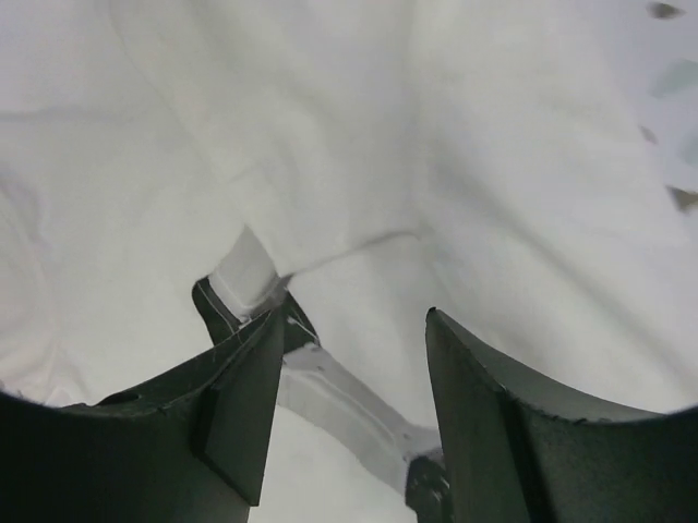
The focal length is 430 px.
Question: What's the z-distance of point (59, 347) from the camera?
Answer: 0.266 meters

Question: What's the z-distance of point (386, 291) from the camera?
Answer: 0.211 meters

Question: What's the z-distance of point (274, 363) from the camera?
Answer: 0.131 meters

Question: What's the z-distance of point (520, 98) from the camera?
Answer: 0.182 meters

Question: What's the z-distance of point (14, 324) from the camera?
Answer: 0.270 meters

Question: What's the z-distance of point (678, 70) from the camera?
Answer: 0.167 meters

